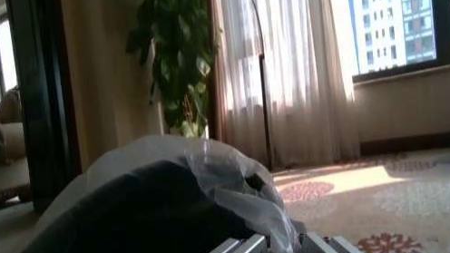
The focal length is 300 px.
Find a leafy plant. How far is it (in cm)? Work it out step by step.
Pixel: (172, 19)
Edge pixels: (127, 38), (207, 15)
Span in pixels = √((207 - 127)² + (38 - 15)²) = 83 px
Physical span ≈ 62.2 cm
Distance = focal length × physical span / span in pixels = 300 × 62.2 / 83 = 224.8 cm
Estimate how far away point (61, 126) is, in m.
2.35
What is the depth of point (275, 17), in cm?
267.5
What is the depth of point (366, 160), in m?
2.35
